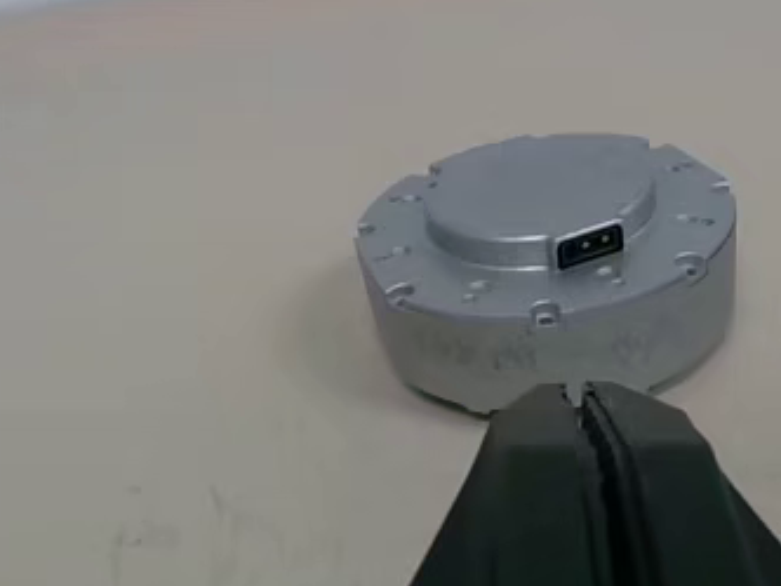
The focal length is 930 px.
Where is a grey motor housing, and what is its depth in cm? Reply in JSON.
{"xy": [542, 260], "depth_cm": 19.5}
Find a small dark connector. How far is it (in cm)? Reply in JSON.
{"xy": [605, 238], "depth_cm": 19.5}
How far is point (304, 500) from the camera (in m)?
0.188
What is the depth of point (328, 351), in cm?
23.1
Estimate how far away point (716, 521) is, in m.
0.069
